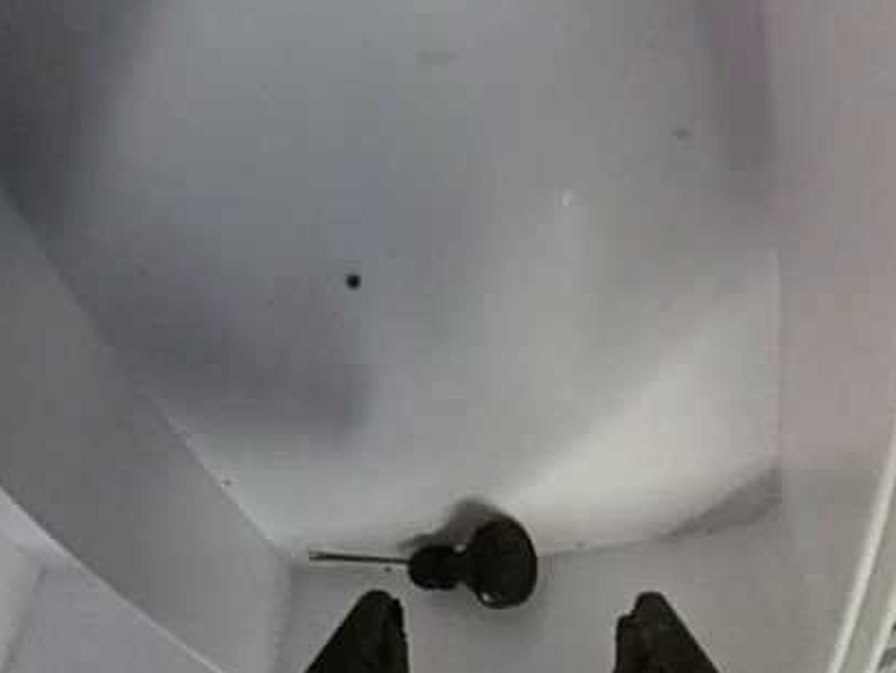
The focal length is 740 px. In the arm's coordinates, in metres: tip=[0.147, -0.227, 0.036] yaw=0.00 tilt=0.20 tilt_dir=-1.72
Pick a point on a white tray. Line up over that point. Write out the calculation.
White tray: pixel (535, 20)
Spot straight below the gripper: (517, 458)
Offset right in the picture: about 0.001 m
Offset up in the picture: about 0.073 m
Picture right, in the arm's axes = (cos(yaw), sin(yaw)) = (cos(0.00), sin(0.00)) = (1.000, 0.000)
Picture up, in the arm's axes = (-sin(yaw), cos(yaw)) = (0.000, 1.000)
Move = offset right * picture right + offset up * picture up = 0.001 * (1.000, 0.000) + 0.073 * (0.000, 1.000) = (0.001, 0.073) m
Goal = tip + move = (0.147, -0.227) + (0.001, 0.073) = (0.148, -0.154) m
Length of the move = sqrt(0.001^2 + 0.073^2) = 0.073 m
Lined up before moving (within 0.02 m)? 0.073 >= 0.02, so no
